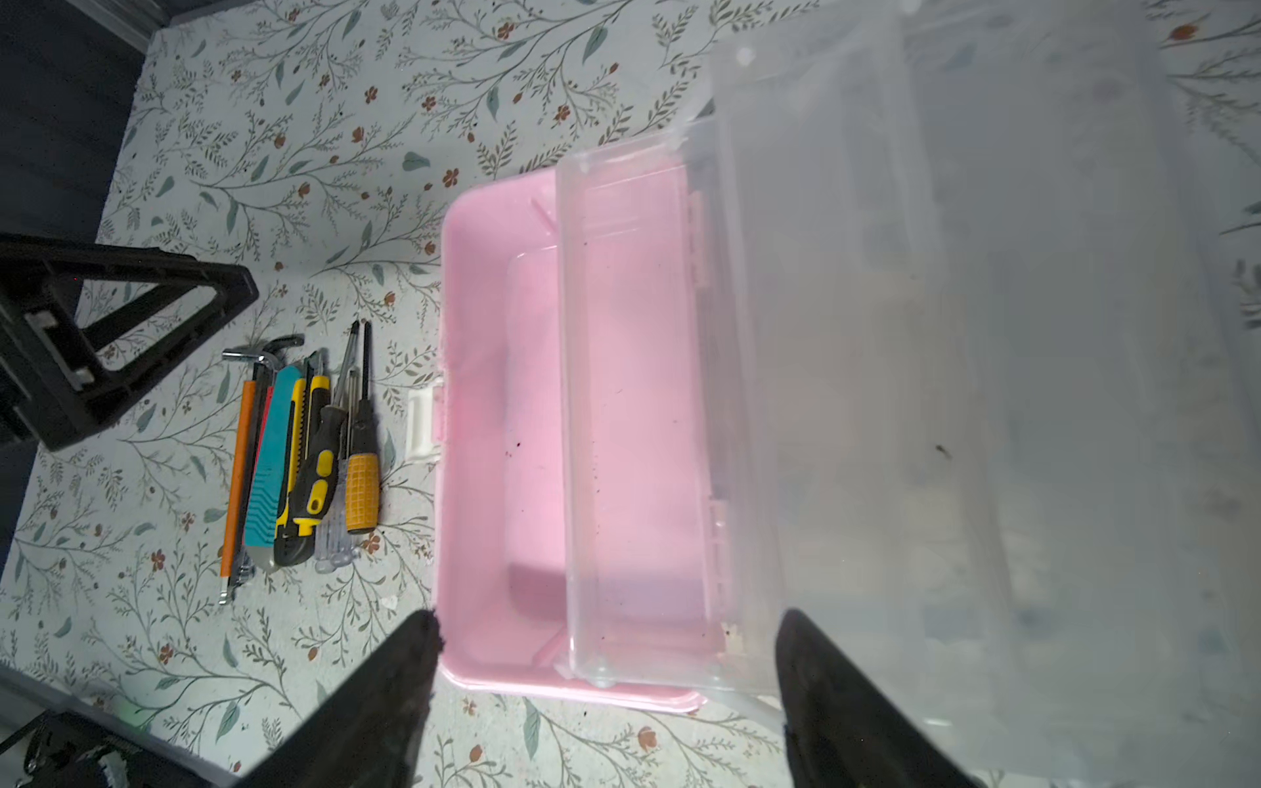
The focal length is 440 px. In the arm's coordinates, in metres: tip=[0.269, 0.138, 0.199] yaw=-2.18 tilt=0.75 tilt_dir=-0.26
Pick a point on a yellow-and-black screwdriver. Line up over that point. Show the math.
Yellow-and-black screwdriver: pixel (317, 477)
Where the gripper would land: (698, 544)
Error right in the image ≈ -0.271 m
Error up in the image ≈ 0.042 m
Image right, in the arm's axes = (cos(yaw), sin(yaw)) = (cos(-2.18), sin(-2.18)) = (-0.572, -0.820)
Image up, in the arm's axes = (-sin(yaw), cos(yaw)) = (0.820, -0.572)
Move = error right * image right + error up * image up = -0.271 * (-0.572, -0.820) + 0.042 * (0.820, -0.572) = (0.189, 0.198) m
Target = tip + move = (0.269, 0.138) + (0.189, 0.198) = (0.458, 0.336) m
Distance to move = sqrt(0.189^2 + 0.198^2) = 0.274 m
Lined up already (within 0.02 m)? 0.274 >= 0.02, so no
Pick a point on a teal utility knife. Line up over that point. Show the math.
Teal utility knife: pixel (273, 444)
Where the gripper would land: (698, 544)
Error right in the image ≈ -0.348 m
Error up in the image ≈ 0.069 m
Image right, in the arm's axes = (cos(yaw), sin(yaw)) = (cos(-2.18), sin(-2.18)) = (-0.572, -0.820)
Image up, in the arm's axes = (-sin(yaw), cos(yaw)) = (0.820, -0.572)
Move = error right * image right + error up * image up = -0.348 * (-0.572, -0.820) + 0.069 * (0.820, -0.572) = (0.256, 0.246) m
Target = tip + move = (0.269, 0.138) + (0.256, 0.246) = (0.525, 0.384) m
Distance to move = sqrt(0.256^2 + 0.246^2) = 0.355 m
Lined up already (within 0.02 m)? 0.355 >= 0.02, so no
